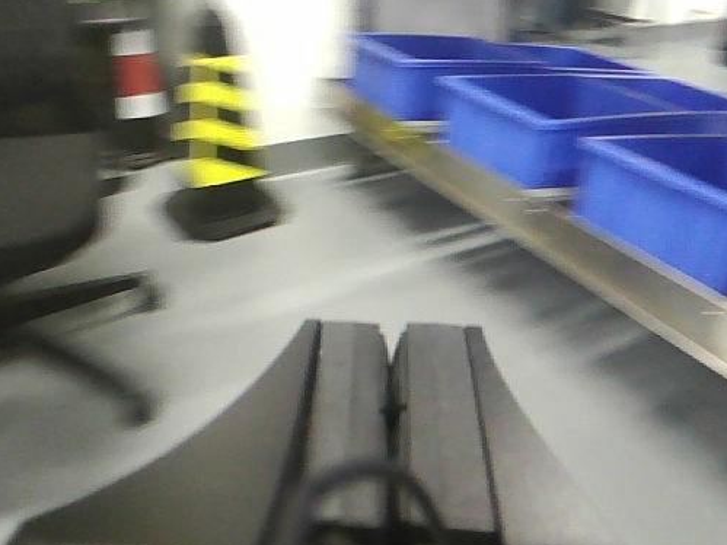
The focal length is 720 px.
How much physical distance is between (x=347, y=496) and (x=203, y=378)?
4.745 ft

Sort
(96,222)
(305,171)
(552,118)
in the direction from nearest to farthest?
(96,222) → (552,118) → (305,171)

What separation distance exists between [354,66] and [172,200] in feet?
2.258

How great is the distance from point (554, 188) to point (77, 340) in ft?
3.505

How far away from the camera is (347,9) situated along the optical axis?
7.171 ft

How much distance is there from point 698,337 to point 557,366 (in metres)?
0.405

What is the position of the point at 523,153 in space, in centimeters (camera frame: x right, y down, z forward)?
(33.7, -25.0, 149.8)

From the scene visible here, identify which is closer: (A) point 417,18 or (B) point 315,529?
(B) point 315,529

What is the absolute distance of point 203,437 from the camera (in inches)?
3.62

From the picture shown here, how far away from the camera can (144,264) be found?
6.111 feet

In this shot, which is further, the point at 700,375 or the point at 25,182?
the point at 700,375

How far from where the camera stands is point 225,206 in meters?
2.092

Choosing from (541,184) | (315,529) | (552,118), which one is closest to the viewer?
(315,529)

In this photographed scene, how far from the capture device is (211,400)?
142.8 centimetres

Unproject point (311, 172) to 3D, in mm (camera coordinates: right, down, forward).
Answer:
(-180, -343, 2456)

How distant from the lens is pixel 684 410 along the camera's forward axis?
1.474m

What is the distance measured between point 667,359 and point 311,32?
1.387m

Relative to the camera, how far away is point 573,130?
1.474m

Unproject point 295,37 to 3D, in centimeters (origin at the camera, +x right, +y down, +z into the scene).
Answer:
(-21.1, -72.4, 217.6)

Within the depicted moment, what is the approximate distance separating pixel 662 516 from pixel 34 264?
43.05 inches

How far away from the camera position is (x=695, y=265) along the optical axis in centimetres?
121.0

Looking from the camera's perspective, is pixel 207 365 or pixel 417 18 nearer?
pixel 207 365

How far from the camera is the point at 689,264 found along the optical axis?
4.007ft
